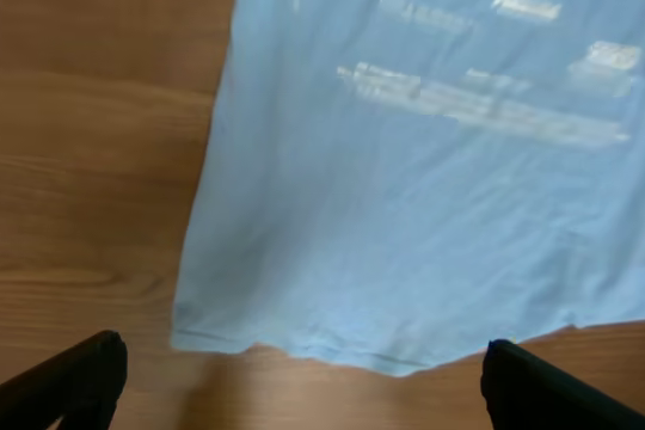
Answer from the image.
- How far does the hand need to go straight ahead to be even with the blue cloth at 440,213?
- Approximately 0.244 metres.
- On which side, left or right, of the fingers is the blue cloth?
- From what I can see, right.
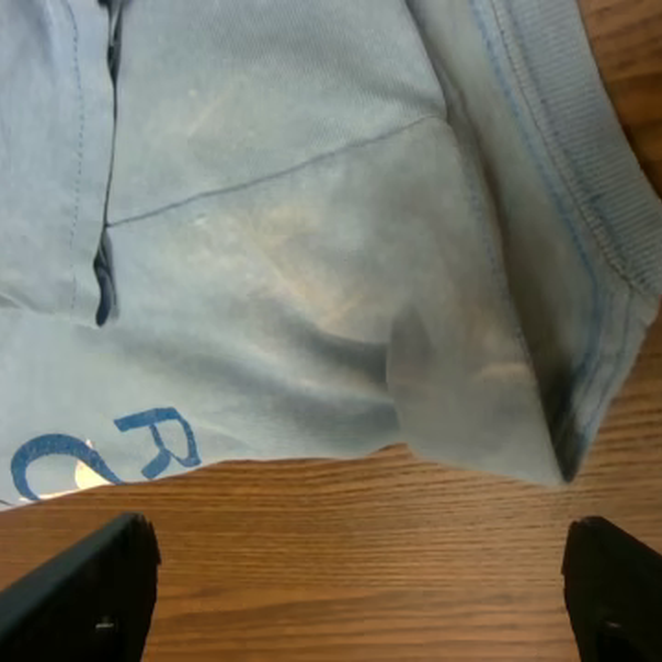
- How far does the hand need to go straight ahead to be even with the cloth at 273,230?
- Approximately 0.093 metres.
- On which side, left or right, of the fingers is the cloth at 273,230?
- From what I can see, left.
